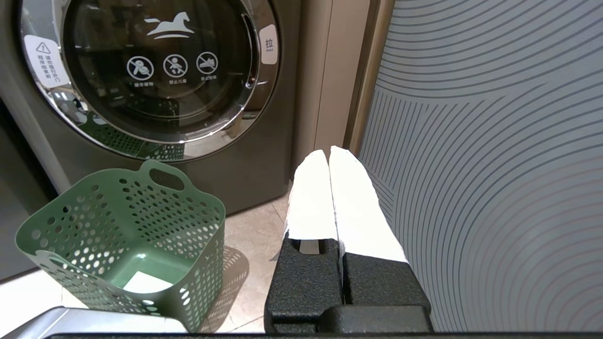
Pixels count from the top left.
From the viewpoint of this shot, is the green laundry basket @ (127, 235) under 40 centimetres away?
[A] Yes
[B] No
[B] No
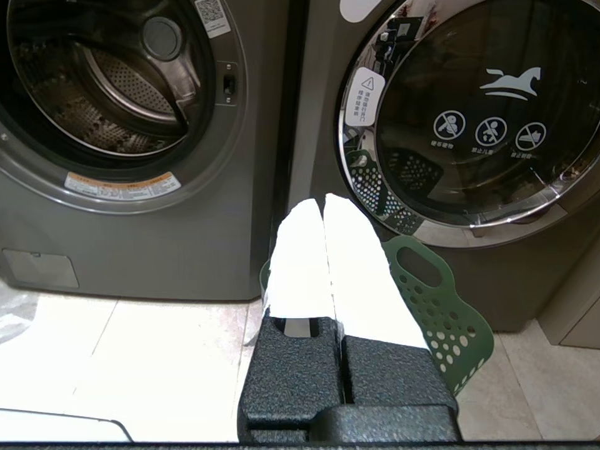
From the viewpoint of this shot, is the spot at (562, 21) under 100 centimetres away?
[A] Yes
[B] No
[A] Yes
